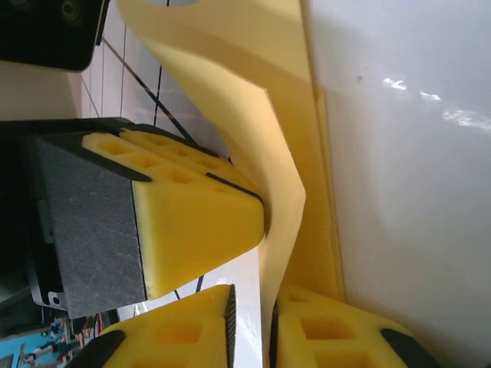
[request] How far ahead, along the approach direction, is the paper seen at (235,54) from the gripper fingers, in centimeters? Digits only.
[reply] 5.9
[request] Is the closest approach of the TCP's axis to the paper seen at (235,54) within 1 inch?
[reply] no
